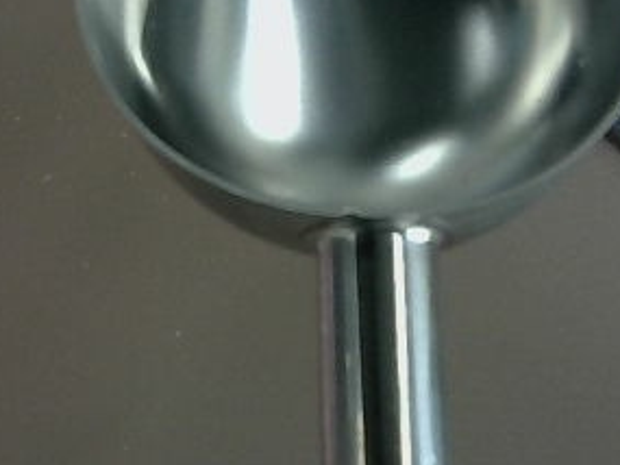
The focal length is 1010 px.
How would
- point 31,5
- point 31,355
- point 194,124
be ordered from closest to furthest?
point 194,124
point 31,355
point 31,5

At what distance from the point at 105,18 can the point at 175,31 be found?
0.013 meters

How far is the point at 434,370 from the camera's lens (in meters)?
0.118

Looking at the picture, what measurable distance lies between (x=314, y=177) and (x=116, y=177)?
18.9cm

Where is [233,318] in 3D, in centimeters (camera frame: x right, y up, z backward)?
(-2.5, -2.8, -33.4)

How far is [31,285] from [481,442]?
15.4cm

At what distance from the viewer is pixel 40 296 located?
13.06 inches

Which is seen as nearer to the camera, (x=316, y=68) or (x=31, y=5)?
(x=316, y=68)

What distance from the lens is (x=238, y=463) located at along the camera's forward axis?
325 mm

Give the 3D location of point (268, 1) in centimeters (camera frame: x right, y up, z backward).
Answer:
(-0.7, 4.0, -17.2)

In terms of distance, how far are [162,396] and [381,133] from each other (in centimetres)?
18.3

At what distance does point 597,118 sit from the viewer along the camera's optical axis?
0.162 meters

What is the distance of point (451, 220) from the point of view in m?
0.129

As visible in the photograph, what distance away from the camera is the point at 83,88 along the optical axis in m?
0.347

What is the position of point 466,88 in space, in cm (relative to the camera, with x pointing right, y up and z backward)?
(2.7, 2.4, -16.9)

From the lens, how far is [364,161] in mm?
166

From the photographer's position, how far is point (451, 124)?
0.167 metres

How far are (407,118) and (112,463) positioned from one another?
195 mm

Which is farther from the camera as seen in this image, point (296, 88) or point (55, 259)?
point (55, 259)

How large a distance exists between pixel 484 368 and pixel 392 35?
0.606 feet

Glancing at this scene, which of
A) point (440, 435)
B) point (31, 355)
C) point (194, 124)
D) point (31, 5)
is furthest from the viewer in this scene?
point (31, 5)

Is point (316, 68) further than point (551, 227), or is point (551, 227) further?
point (551, 227)

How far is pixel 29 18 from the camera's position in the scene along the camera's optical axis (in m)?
0.351
